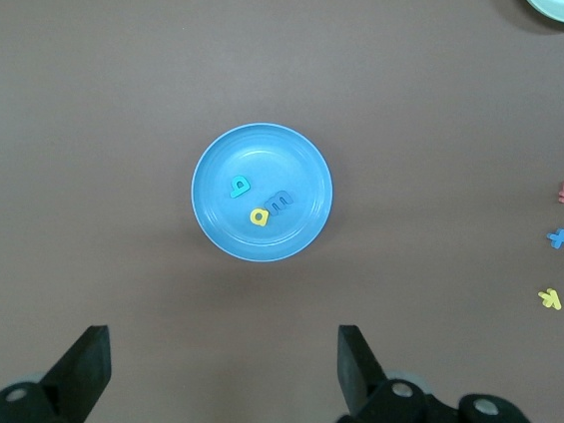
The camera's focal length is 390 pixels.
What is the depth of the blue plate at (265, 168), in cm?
55.0
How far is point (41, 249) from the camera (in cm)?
58.6
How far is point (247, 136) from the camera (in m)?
0.545
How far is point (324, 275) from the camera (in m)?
0.583
